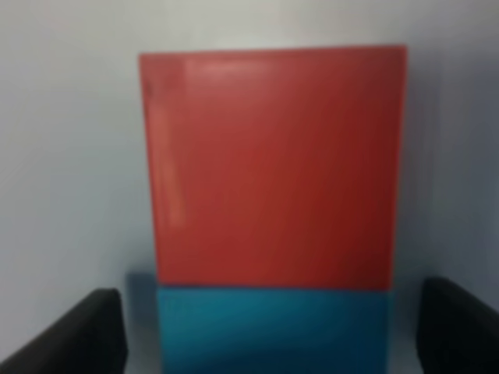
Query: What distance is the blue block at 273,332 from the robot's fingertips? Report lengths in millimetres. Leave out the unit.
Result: 23
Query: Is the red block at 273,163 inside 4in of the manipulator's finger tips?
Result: Yes
